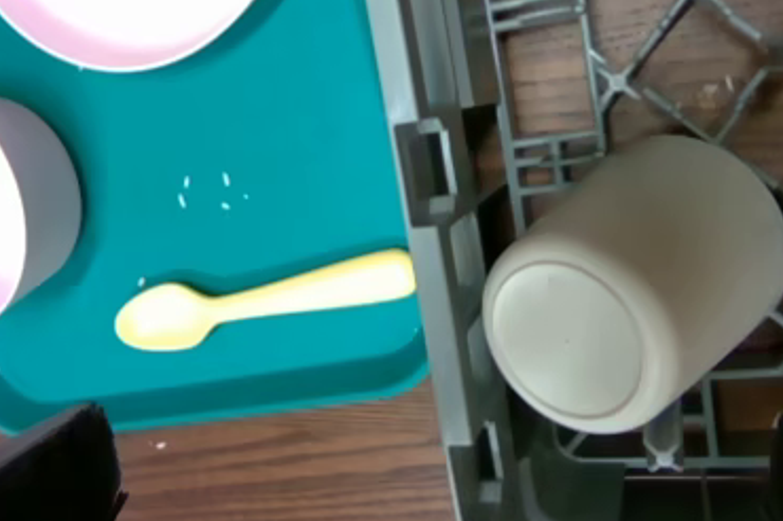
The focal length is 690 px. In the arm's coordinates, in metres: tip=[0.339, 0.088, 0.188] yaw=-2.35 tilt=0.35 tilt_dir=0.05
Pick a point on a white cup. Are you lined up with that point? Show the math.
White cup: pixel (642, 278)
Spot straight below the gripper: (530, 263)
Gap right in the picture ≈ 0.027 m
Gap up in the picture ≈ 0.000 m
Picture right, in the arm's axes = (cos(yaw), sin(yaw)) = (cos(-2.35), sin(-2.35)) = (-0.703, -0.711)
Picture up, in the arm's axes = (-sin(yaw), cos(yaw)) = (0.711, -0.703)
Move = gap right * picture right + gap up * picture up = 0.027 * (-0.703, -0.711) + 0.000 * (0.711, -0.703) = (-0.019, -0.019) m
Target = tip + move = (0.339, 0.088) + (-0.019, -0.019) = (0.320, 0.069) m
Distance to move = sqrt((-0.019)^2 + (-0.019)^2) = 0.027 m
Lined up (within 0.02 m)? 0.027 >= 0.02, so no
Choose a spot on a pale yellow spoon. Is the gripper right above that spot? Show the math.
Pale yellow spoon: pixel (172, 316)
Spot straight below the gripper: (530, 263)
Gap right in the picture ≈ -0.186 m
Gap up in the picture ≈ -0.072 m
Picture right, in the arm's axes = (cos(yaw), sin(yaw)) = (cos(-2.35), sin(-2.35)) = (-0.703, -0.711)
Picture up, in the arm's axes = (-sin(yaw), cos(yaw)) = (0.711, -0.703)
Move = gap right * picture right + gap up * picture up = -0.186 * (-0.703, -0.711) + (-0.072) * (0.711, -0.703) = (0.080, 0.183) m
Target = tip + move = (0.339, 0.088) + (0.080, 0.183) = (0.419, 0.271) m
Distance to move = sqrt(0.080^2 + 0.183^2) = 0.200 m
Lined up (within 0.02 m)? 0.200 >= 0.02, so no
